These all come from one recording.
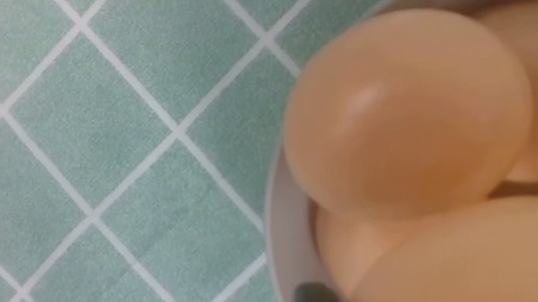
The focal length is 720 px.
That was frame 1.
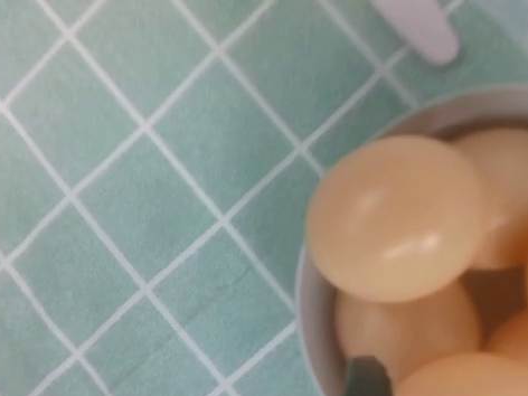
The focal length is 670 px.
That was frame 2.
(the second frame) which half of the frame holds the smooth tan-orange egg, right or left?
right
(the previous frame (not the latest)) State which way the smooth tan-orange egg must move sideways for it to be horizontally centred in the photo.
left
